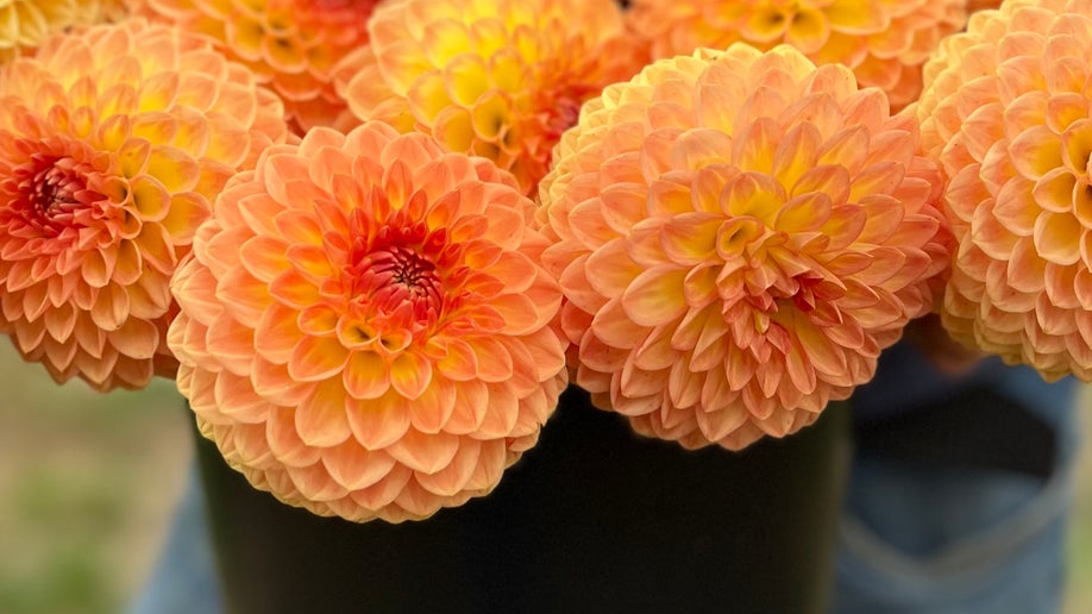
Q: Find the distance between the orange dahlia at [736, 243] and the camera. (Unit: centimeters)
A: 73.5 cm
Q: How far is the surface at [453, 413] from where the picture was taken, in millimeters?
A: 723 mm
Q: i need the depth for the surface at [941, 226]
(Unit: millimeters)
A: 753 mm
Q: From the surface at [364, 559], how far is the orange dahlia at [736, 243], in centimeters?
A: 17.3 cm
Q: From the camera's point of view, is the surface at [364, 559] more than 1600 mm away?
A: no
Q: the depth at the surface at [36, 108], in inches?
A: 30.8 in
